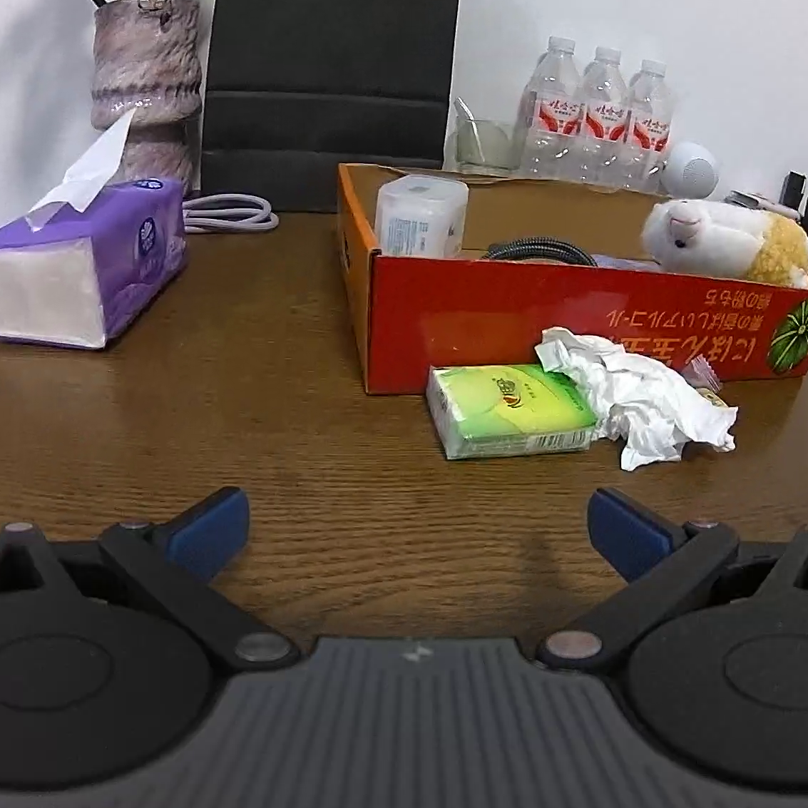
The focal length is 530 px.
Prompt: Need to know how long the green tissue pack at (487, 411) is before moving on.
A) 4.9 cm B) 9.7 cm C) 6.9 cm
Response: C

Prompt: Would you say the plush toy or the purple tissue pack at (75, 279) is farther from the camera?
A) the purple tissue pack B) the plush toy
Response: B

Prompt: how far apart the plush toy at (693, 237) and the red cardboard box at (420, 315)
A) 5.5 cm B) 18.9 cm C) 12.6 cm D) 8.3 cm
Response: B

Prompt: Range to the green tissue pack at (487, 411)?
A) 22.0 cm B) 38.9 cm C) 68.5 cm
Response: A

